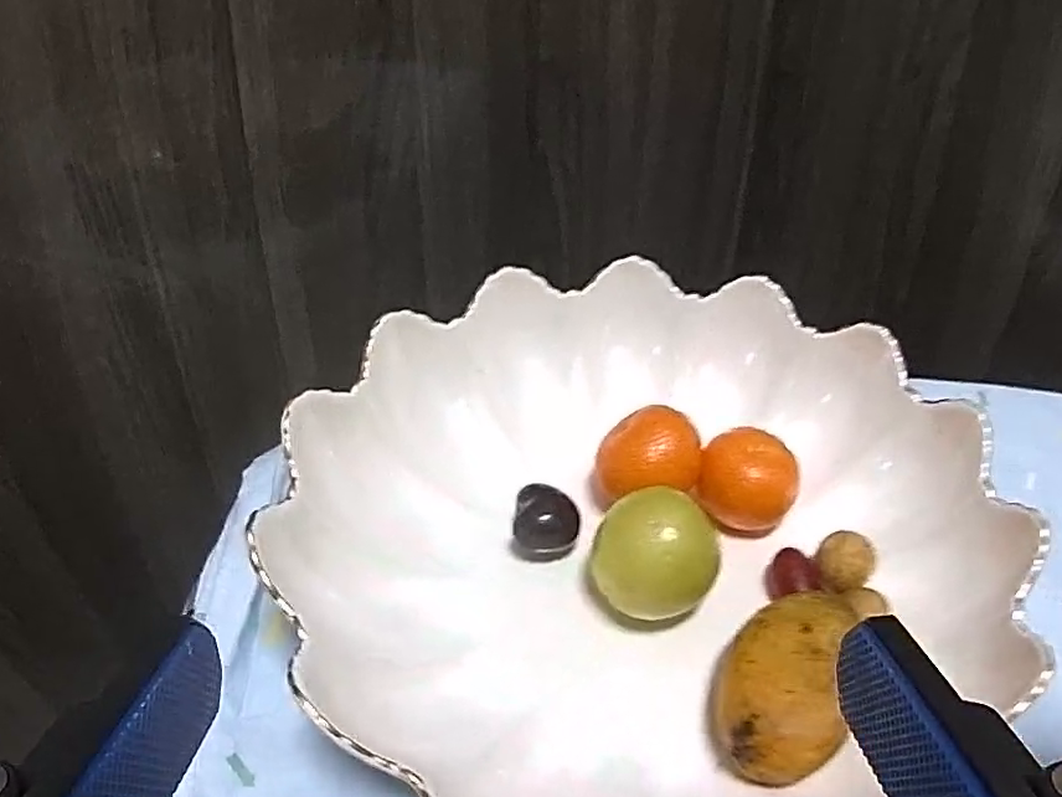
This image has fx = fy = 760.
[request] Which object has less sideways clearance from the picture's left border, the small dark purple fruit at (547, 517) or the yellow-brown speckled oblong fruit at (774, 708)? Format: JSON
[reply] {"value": "the small dark purple fruit"}
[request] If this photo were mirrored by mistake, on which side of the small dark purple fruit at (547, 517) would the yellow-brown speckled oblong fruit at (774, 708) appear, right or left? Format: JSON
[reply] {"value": "left"}
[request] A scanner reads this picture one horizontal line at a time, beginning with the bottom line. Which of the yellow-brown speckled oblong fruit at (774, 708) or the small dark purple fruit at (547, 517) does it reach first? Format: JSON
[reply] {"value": "the yellow-brown speckled oblong fruit"}
